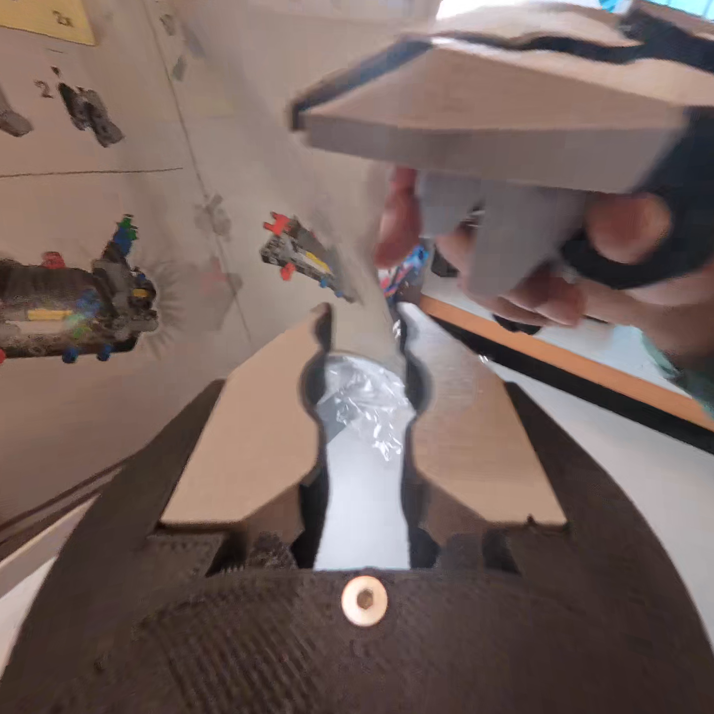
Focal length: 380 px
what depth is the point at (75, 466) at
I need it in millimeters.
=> Around 149 millimeters
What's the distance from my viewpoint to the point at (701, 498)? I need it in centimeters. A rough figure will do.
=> Around 44 centimeters
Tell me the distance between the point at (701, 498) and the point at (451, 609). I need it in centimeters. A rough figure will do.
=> Around 56 centimeters
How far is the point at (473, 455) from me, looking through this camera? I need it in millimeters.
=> Around 76 millimeters
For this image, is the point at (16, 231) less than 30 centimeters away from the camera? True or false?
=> True
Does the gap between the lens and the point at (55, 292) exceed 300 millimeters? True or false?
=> False
